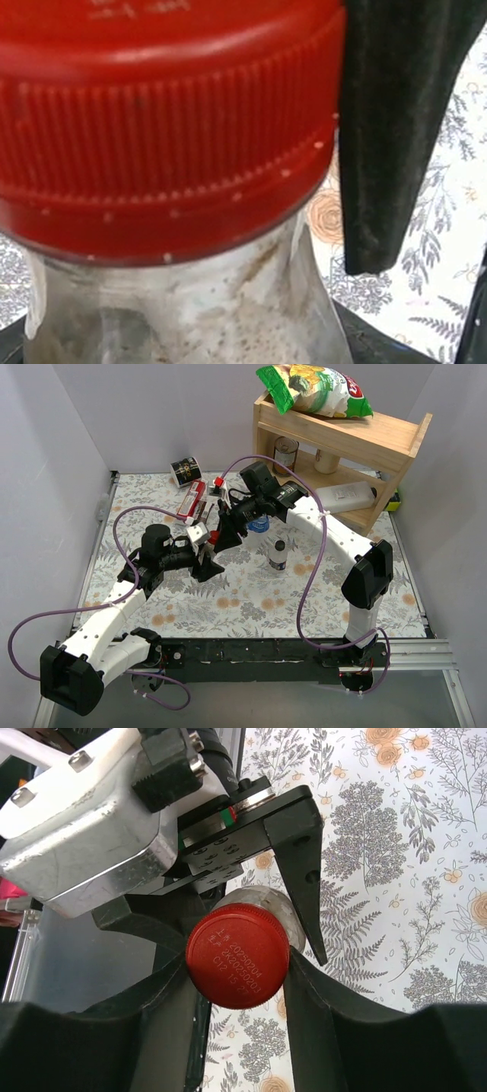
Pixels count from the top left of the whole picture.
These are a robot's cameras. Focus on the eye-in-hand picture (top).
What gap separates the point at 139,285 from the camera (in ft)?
0.205

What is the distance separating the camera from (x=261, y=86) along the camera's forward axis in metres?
0.042

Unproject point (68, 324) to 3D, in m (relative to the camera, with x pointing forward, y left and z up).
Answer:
(0.072, 0.025, -0.020)

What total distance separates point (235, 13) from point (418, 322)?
349 millimetres

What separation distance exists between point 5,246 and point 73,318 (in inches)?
10.89

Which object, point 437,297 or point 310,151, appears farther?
point 437,297

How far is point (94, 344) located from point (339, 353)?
0.136ft

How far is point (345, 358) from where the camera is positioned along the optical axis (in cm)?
9.2

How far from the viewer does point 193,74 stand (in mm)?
39

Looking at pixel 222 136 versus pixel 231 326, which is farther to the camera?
pixel 231 326

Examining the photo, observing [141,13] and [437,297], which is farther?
[437,297]

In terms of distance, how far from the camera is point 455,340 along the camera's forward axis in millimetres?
354

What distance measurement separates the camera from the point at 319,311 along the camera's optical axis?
8.6cm

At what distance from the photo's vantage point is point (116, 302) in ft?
0.216

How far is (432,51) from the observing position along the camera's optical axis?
5.0cm

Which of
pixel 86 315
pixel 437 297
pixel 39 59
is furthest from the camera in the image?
pixel 437 297

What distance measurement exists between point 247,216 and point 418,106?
0.020 metres

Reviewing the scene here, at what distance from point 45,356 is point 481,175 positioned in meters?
0.397

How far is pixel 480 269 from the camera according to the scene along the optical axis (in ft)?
1.256

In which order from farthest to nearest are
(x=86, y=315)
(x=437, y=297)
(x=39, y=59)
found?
(x=437, y=297) → (x=86, y=315) → (x=39, y=59)

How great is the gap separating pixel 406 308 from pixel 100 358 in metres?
0.318

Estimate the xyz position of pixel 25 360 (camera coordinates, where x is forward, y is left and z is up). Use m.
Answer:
(0.085, 0.036, -0.030)

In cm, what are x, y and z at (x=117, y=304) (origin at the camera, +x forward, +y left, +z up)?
(6.6, 1.6, -1.5)
